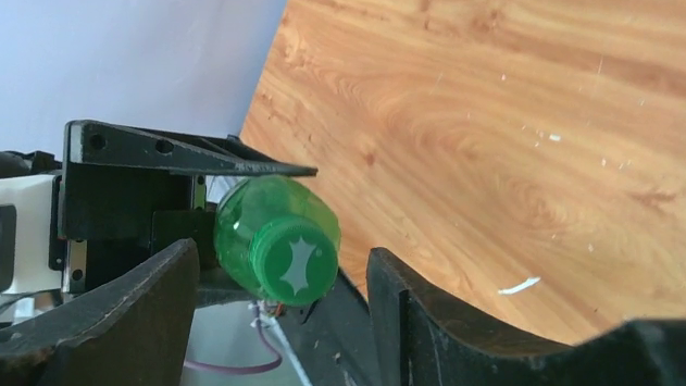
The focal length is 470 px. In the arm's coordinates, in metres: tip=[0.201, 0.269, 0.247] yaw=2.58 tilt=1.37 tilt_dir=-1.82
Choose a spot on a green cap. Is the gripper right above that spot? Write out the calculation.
Green cap: at (292, 250)
Where the gripper would land: (630, 293)
Offset right in the image ≈ -0.013 m
Offset up in the image ≈ 0.004 m
Image right, in the arm's axes = (cos(yaw), sin(yaw)) = (cos(2.58), sin(2.58)) = (-0.846, 0.533)
Image up, in the arm's axes = (-sin(yaw), cos(yaw)) = (-0.533, -0.846)
Move = offset right × image right + offset up × image up = -0.013 × (-0.846, 0.533) + 0.004 × (-0.533, -0.846) = (0.009, -0.010) m
Target = tip + move = (0.201, 0.269) + (0.009, -0.010) = (0.210, 0.259) m
Length of the move = √(0.009² + (-0.010)²) = 0.013 m
Lined up (within 0.02 m)? 0.013 < 0.02, so yes
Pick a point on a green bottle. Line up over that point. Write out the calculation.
Green bottle: at (276, 224)
Where the gripper would land: (630, 293)
Offset right in the image ≈ -0.017 m
Offset up in the image ≈ 0.014 m
Image right, in the arm's axes = (cos(yaw), sin(yaw)) = (cos(2.58), sin(2.58)) = (-0.846, 0.533)
Image up, in the arm's axes = (-sin(yaw), cos(yaw)) = (-0.533, -0.846)
Move = offset right × image right + offset up × image up = -0.017 × (-0.846, 0.533) + 0.014 × (-0.533, -0.846) = (0.007, -0.021) m
Target = tip + move = (0.201, 0.269) + (0.007, -0.021) = (0.208, 0.248) m
Length of the move = √(0.007² + (-0.021)²) = 0.022 m
Lined up before moving (within 0.02 m)? 0.022 ≥ 0.02, so no
